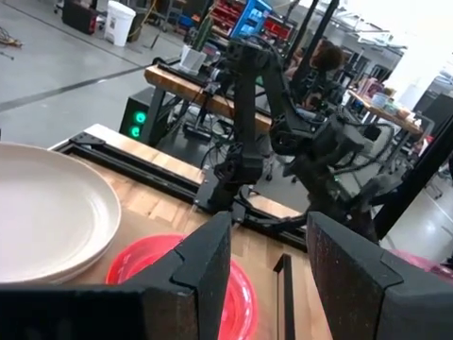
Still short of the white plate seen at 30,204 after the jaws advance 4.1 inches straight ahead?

Yes.

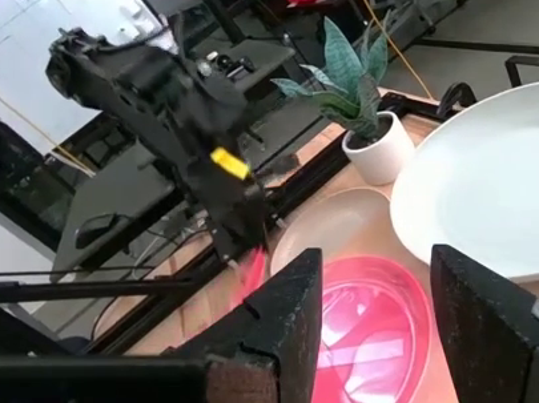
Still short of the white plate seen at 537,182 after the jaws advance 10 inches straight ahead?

No.

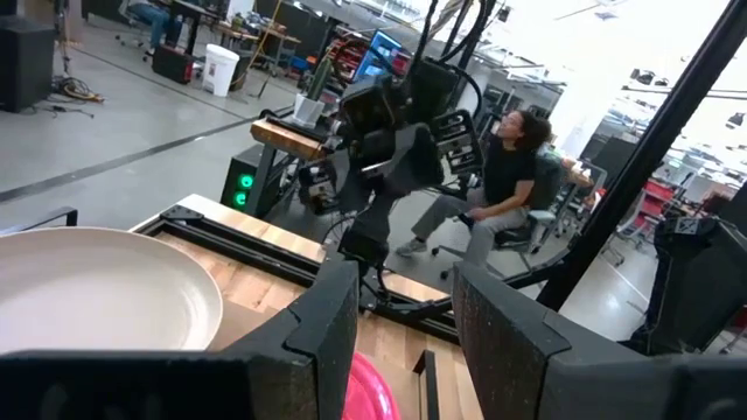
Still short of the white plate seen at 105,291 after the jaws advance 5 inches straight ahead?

Yes.

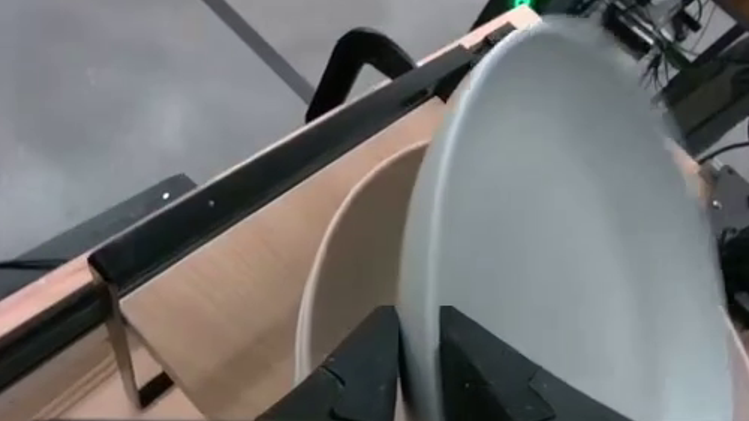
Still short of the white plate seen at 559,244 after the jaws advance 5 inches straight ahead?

No.

